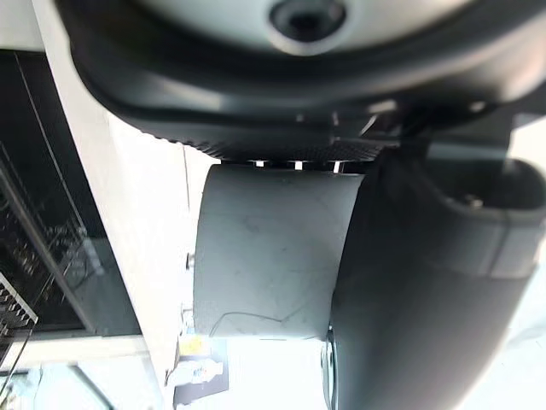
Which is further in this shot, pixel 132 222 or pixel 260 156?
pixel 132 222

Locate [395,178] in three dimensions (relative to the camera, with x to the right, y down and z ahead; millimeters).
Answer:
(20, -7, 46)

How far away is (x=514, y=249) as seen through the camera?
3.6 centimetres

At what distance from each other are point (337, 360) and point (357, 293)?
2.4cm

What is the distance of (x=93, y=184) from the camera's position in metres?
0.317

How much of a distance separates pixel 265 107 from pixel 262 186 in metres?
0.033

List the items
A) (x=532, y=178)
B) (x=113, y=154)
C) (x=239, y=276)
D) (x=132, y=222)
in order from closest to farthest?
(x=532, y=178) < (x=239, y=276) < (x=113, y=154) < (x=132, y=222)

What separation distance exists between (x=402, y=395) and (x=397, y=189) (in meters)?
0.042

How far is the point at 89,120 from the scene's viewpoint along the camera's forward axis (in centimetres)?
26.7

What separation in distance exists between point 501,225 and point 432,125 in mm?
22

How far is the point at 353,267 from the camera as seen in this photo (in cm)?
6.1

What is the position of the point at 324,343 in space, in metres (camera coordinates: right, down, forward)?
(0.013, 0.039, 0.080)

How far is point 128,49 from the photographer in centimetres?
4.3

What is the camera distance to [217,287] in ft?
0.244

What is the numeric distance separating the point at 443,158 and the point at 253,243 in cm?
5.0

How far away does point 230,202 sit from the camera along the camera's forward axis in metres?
0.076

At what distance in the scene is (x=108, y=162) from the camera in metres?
0.308

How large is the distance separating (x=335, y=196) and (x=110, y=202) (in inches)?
14.47

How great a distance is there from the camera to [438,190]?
0.039m

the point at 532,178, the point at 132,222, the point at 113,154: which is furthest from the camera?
the point at 132,222

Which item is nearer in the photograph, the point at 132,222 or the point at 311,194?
the point at 311,194

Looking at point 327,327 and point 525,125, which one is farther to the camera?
point 327,327

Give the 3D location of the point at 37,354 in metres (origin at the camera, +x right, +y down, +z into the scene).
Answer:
(-0.586, 0.323, 0.596)
